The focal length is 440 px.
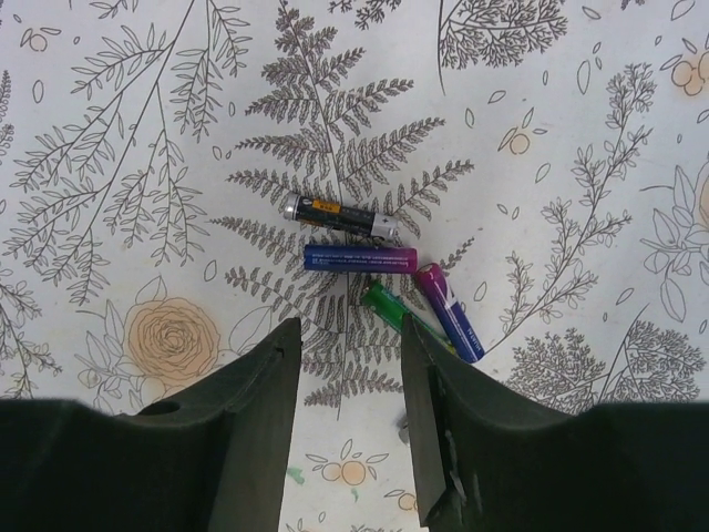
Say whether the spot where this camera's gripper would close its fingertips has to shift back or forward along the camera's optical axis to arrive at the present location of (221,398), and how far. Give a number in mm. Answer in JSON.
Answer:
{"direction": "back", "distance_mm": 69}

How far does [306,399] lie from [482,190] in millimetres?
113

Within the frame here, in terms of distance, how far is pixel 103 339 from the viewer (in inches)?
7.14

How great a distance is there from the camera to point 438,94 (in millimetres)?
158

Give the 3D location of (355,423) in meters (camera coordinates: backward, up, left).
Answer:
(-0.190, -0.067, 0.000)

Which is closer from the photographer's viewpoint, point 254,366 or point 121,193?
point 254,366

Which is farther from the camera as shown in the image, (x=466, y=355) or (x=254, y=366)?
(x=466, y=355)

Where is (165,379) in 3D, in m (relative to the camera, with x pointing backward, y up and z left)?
(-0.185, -0.047, 0.081)

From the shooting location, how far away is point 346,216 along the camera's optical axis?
160 mm

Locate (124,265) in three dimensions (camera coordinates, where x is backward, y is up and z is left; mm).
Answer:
(-174, 2, 92)

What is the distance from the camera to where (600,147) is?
0.162 meters

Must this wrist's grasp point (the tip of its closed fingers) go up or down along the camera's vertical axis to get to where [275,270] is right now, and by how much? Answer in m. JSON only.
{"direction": "up", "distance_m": 0.019}

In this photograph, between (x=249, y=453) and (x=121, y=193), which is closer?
(x=249, y=453)

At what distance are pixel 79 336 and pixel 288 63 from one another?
0.458ft

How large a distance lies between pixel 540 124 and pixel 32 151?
0.627ft

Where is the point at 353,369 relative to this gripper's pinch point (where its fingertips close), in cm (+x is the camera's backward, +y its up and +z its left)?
(-3.4, -2.2, -0.1)

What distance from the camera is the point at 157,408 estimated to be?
0.073 meters

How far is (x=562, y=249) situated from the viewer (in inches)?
6.74

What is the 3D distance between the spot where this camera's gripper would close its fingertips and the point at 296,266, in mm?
39

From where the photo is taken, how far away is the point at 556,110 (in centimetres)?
15.9

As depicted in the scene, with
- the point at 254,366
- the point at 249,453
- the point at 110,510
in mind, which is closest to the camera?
the point at 110,510

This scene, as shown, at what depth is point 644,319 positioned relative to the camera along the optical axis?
0.584 feet

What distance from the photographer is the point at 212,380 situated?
0.090 meters

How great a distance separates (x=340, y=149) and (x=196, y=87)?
57 millimetres

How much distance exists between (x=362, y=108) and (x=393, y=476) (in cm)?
15.8

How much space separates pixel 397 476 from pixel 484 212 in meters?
0.123

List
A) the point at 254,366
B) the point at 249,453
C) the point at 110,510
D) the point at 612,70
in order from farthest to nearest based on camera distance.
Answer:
1. the point at 612,70
2. the point at 254,366
3. the point at 249,453
4. the point at 110,510
